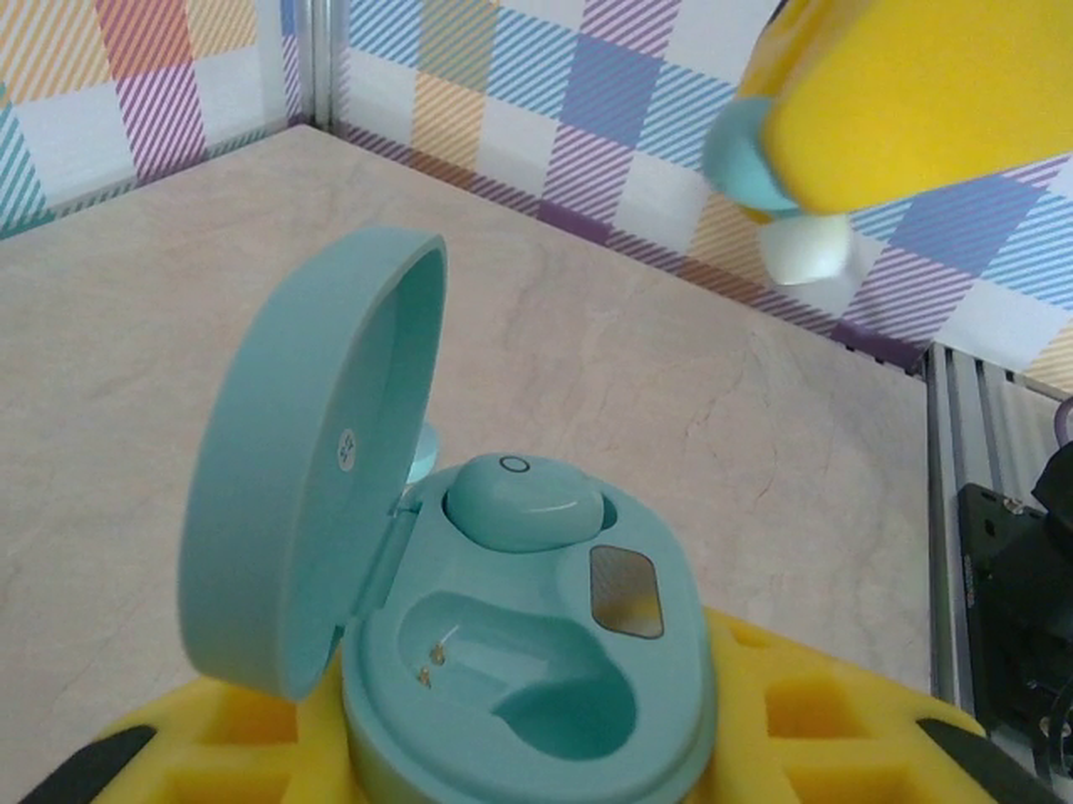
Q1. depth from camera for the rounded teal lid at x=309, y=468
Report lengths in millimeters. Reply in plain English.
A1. The camera is separated from the rounded teal lid at x=309, y=468 by 51 millimeters.

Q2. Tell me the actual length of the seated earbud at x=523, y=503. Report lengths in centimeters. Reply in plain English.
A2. The longest side of the seated earbud at x=523, y=503 is approximately 2.1 centimeters.

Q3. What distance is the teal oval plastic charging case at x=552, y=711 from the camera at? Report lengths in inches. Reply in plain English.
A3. The estimated depth of the teal oval plastic charging case at x=552, y=711 from the camera is 2.7 inches.

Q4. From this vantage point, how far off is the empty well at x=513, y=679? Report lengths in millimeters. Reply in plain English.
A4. The estimated depth of the empty well at x=513, y=679 from the camera is 69 millimeters.

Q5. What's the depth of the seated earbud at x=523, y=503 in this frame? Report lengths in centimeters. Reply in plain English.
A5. The seated earbud at x=523, y=503 is at a depth of 8.4 centimeters.

